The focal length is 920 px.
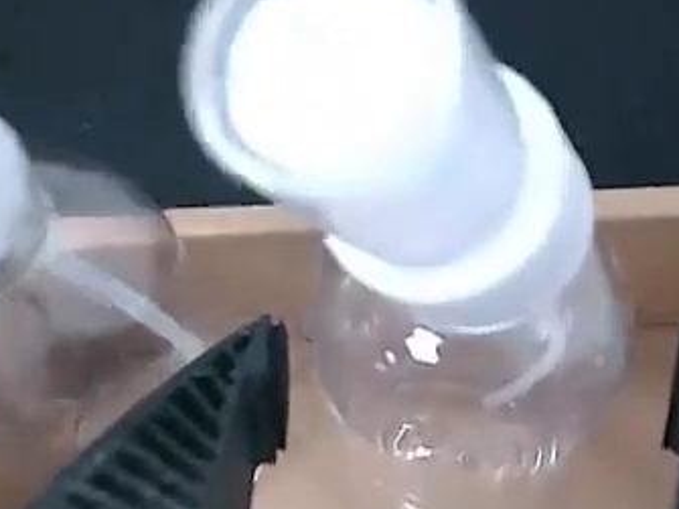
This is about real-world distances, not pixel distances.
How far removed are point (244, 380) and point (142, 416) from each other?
0.042 feet

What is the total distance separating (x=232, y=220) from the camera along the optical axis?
168 mm

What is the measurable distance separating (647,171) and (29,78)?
15.6 centimetres

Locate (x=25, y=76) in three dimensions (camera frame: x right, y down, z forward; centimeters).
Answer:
(-8.0, -4.6, 24.0)

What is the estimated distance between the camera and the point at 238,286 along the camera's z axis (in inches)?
7.29

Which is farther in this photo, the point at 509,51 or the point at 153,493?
the point at 509,51

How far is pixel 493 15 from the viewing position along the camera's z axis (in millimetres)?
230

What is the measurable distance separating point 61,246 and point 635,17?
0.559 ft

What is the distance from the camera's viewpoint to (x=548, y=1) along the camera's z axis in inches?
9.05

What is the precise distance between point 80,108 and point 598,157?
0.421ft

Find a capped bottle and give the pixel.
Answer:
(404,199)

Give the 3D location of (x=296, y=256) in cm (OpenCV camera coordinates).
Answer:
(-0.8, 0.0, 17.4)

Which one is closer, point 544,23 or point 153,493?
point 153,493

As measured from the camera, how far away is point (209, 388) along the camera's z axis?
0.112 metres

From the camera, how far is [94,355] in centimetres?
11.2

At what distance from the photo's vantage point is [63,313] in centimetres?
10.7

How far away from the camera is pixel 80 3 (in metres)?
0.248
